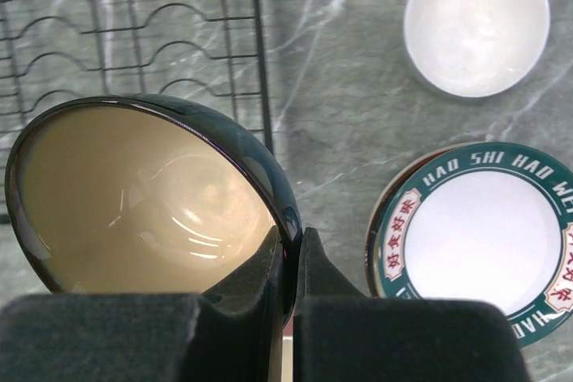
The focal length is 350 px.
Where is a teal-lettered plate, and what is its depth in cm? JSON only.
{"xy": [486, 227], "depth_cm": 32.7}
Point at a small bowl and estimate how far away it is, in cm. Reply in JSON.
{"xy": [474, 39], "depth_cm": 30.0}
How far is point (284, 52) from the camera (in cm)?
35.2
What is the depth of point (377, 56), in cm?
35.0
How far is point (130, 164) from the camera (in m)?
0.164
